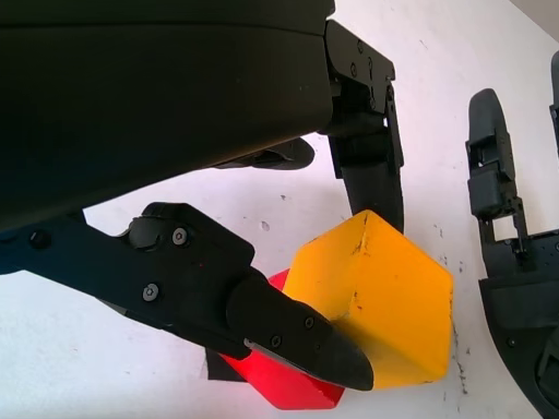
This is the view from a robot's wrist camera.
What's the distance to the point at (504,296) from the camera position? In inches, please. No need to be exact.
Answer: About 10 in
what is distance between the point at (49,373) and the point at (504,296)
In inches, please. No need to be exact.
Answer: About 9 in
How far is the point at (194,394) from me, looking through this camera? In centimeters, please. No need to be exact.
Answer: About 20 cm
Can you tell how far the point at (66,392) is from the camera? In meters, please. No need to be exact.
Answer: About 0.17 m
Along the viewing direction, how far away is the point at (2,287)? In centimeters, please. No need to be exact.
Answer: About 17 cm
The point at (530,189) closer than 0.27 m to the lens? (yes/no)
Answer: No
